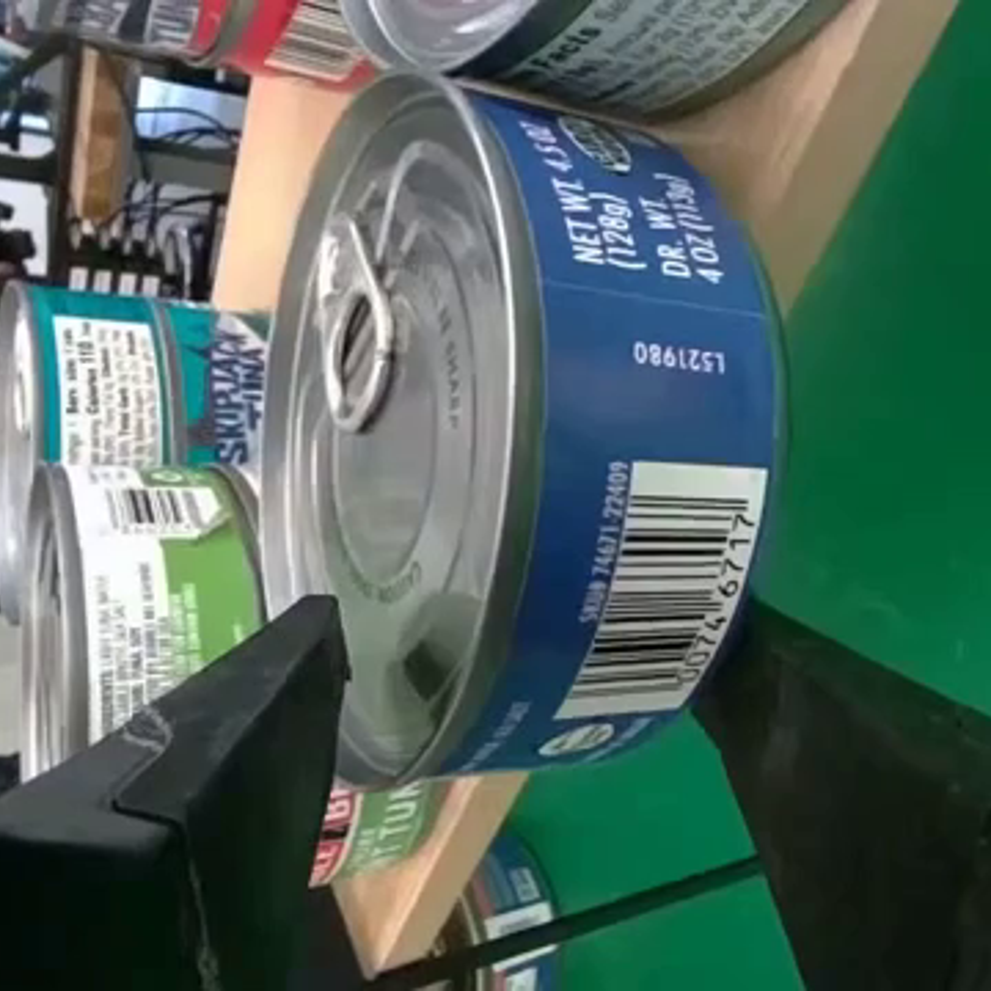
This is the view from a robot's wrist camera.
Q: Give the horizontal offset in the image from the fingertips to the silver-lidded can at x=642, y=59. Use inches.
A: Right by 0.4 inches
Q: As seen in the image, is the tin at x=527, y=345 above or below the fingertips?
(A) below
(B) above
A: B
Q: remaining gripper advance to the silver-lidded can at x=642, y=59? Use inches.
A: 0.4 inches
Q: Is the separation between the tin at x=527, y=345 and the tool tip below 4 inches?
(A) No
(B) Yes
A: B
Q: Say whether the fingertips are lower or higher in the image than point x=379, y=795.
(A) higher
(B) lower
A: A
